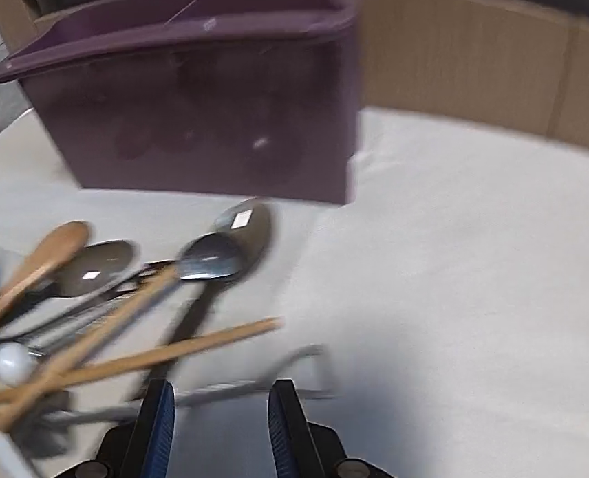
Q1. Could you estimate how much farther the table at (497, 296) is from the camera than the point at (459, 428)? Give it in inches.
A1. That's about 1.5 in.

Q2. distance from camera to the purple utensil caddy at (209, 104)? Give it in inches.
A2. 7.4 in.

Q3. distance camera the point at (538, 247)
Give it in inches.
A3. It's about 7.7 in away.

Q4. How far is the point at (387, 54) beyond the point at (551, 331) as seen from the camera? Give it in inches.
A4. 3.8 in, approximately.

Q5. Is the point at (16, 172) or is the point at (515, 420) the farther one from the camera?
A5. the point at (16, 172)

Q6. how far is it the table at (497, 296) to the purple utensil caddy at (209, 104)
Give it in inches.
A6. It comes to 6.2 in.

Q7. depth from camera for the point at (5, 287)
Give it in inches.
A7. It's about 7.6 in away.

